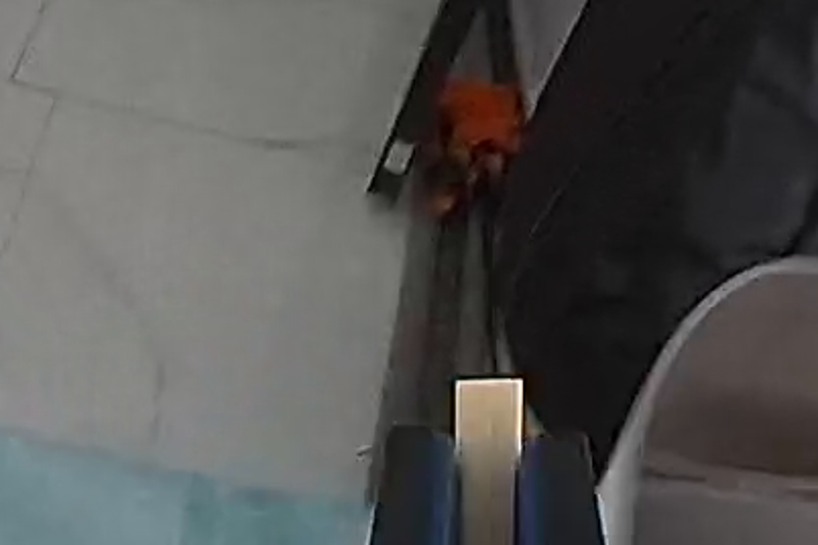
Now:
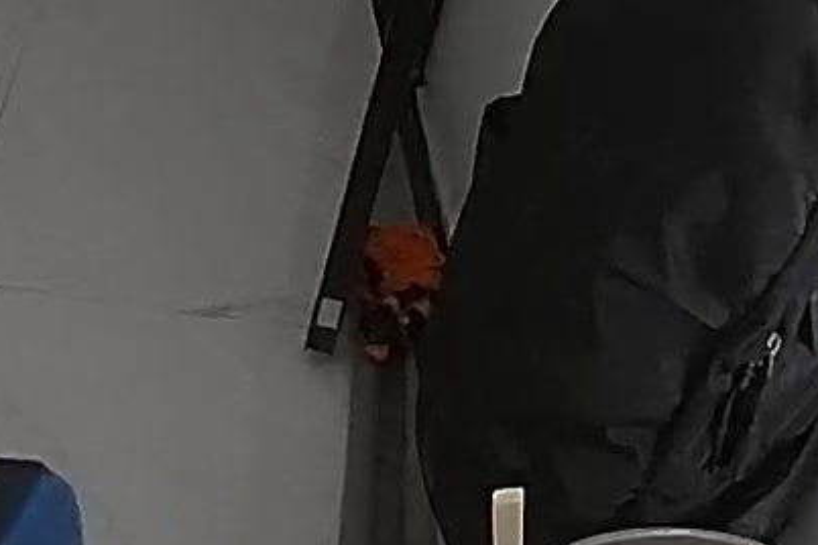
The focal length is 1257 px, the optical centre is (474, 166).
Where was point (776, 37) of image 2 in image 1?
out of view
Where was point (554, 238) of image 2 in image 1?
[682, 49]
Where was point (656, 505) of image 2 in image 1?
hidden
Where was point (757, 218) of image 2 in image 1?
out of view
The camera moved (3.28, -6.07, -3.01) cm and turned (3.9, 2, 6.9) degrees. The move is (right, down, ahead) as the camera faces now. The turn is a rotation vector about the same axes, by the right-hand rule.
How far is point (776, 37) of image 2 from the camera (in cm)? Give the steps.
Same point in image 1: out of view, so can't triangulate
Depth ~ 49.8 cm
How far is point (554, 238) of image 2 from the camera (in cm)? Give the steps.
Same point in image 1: (682, 49)
Lens distortion: small
With the camera's turn undone = (682, 49) rotated by (-3.9, -2, -6.9) degrees = (626, 114)
Disparity in y = 114 - 238 = -124 px
Pixels from centre = 114 - 166 = -52 px
Depth = (focal length * move down - pixels from centre * move ahead) / disparity = (1257 * (-6.07) - (-52) * (-3.01)) / (-124) = (-7629.99 - 156.52) / (-124) = -7786.51 / (-124) = 62.8 cm
